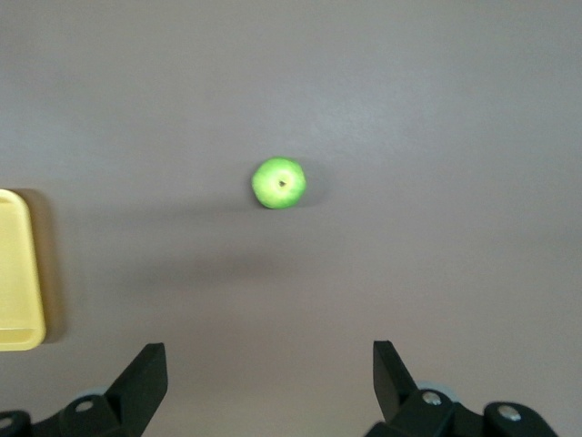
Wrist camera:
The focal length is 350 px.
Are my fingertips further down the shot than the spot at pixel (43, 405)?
No.
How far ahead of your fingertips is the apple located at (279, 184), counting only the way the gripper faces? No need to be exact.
34 cm or so.
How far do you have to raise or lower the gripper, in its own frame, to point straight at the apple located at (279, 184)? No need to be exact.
The gripper should go 7 cm up.
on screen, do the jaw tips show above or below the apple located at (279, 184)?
The jaw tips appear below the apple located at (279, 184) in the picture.
